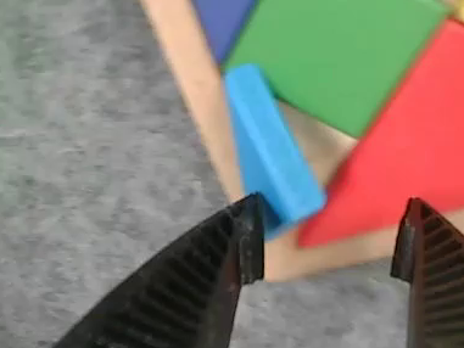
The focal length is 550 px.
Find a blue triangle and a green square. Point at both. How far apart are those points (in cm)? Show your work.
Blue triangle: pixel (275, 169), depth ≈ 11.0 cm
Green square: pixel (335, 32), depth ≈ 11.6 cm
Difference across the image ≈ 3.1 cm
Depth difference = 11.6 - 11.0 = 0.6 cm
Straight-line distance = √(difference across the image² + depth difference²) = √(3.1² + 0.6²) = 3.2 cm
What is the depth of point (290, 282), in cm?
16.4
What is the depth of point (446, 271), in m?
0.098
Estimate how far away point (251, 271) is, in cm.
11.3
